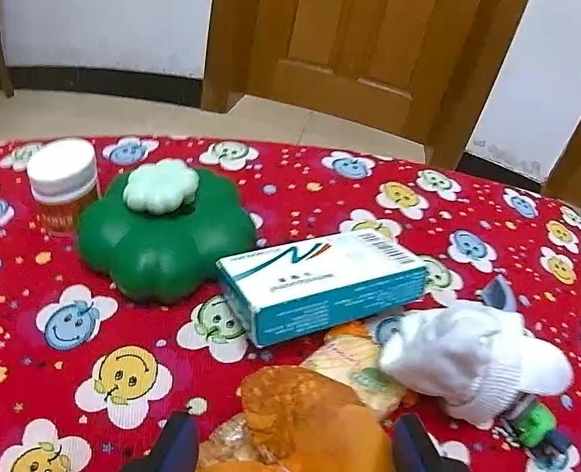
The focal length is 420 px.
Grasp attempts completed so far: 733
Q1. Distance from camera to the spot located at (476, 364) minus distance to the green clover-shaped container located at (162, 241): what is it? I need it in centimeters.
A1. Depth difference is -5.9cm.

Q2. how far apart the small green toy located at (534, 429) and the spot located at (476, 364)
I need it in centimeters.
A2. Roughly 6.5cm.

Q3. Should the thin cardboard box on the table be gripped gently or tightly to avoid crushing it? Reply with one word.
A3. Gently

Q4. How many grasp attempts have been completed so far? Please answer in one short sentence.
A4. So far, 733 grasp attempts have been completed.

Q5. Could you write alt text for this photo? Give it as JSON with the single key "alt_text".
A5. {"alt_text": "Assorted small items on a red tablecloth printed with smiling flowers, with a wooden door in the background"}

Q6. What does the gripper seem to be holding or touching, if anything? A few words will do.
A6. Possibly an orange-brown, bread-like item

